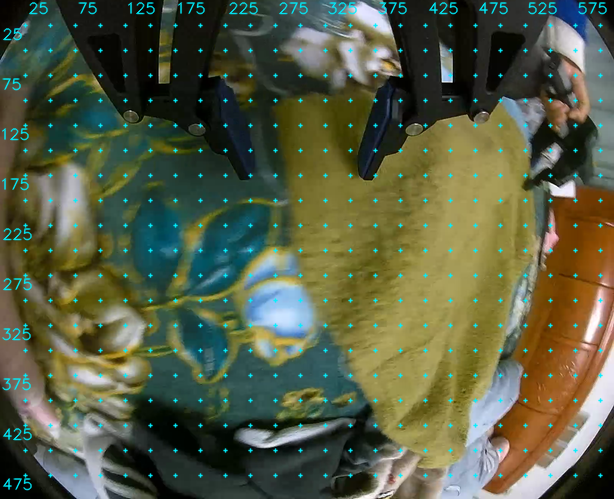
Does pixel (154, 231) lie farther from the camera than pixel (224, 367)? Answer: No.
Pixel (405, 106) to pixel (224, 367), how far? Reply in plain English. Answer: Approximately 19.5cm.
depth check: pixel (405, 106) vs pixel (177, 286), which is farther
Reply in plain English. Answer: It's pixel (177, 286).
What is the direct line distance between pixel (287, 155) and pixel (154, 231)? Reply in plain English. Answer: It comes to 9.7cm.
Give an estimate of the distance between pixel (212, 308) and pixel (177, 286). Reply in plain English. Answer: Close to 2.8cm.
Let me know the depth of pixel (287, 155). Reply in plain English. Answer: Roughly 14.8cm from the viewpoint.
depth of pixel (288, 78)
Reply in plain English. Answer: 14.0cm.
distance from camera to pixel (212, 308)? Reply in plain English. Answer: Maybe 14.3cm.
